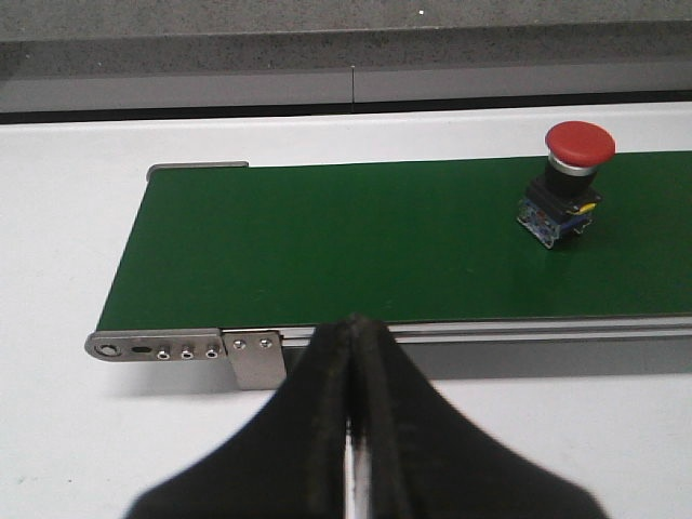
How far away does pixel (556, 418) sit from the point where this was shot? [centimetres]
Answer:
Roughly 34.2 centimetres.
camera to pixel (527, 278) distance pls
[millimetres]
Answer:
Looks like 331 millimetres.
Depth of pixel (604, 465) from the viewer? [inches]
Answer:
12.6 inches or so.
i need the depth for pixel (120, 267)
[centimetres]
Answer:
That's 35.0 centimetres.
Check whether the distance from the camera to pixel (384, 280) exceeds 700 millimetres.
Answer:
No.
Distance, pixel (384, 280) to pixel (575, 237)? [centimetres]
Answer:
My estimate is 13.2 centimetres.
